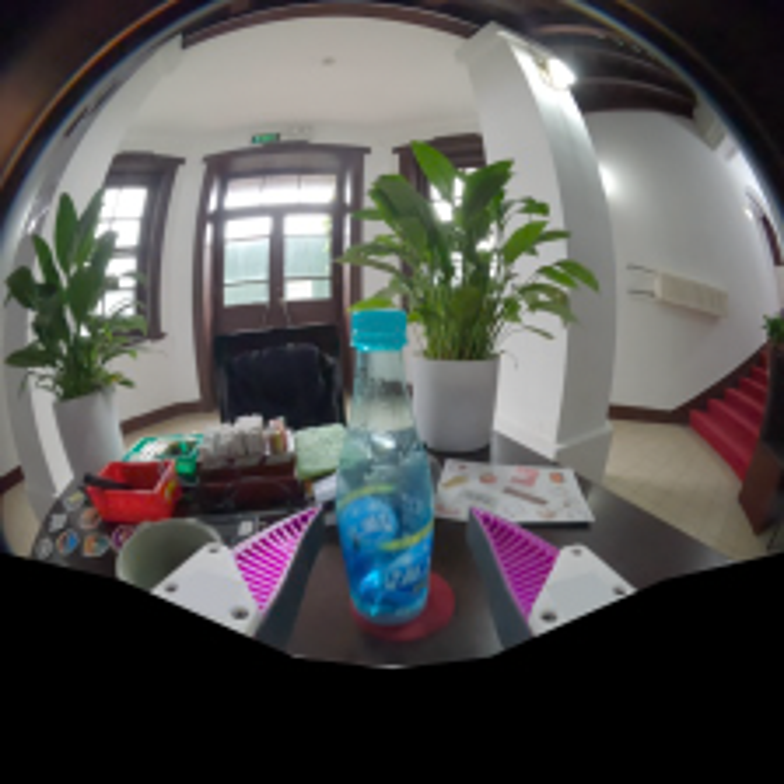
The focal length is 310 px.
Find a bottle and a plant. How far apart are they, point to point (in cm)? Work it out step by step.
Bottle: at (386, 491), depth ≈ 15.9 cm
Plant: at (477, 267), depth ≈ 46.9 cm
Gap in the image plane ≈ 29.6 cm
Depth gap = 46.9 - 15.9 = 31.0 cm
Total distance = sqrt(gap in the image plane^2 + depth gap^2) = sqrt(29.6^2 + 31.0^2) = 42.9 cm
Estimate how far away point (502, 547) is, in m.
0.103
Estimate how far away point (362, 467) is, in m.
0.161
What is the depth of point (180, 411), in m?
3.025
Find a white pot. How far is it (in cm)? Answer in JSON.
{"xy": [453, 400], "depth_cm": 48.5}
